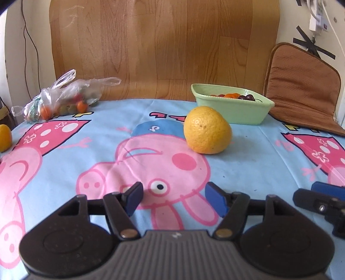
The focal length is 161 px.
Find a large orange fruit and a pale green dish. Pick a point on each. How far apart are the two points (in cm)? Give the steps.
Large orange fruit: at (207, 129), depth ≈ 18.1 cm
Pale green dish: at (231, 109), depth ≈ 27.6 cm
Offset across the image ≈ 8.3 cm
Depth offset = 27.6 - 18.1 = 9.5 cm
Distance = √(offset across the image² + depth offset²) = √(8.3² + 9.5²) = 12.6 cm
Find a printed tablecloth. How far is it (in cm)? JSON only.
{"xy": [248, 170], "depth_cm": 18.7}
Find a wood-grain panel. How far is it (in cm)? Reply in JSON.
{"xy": [164, 50], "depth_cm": 38.9}
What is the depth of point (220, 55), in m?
0.388
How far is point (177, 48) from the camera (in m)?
0.386
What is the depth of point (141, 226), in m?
0.126
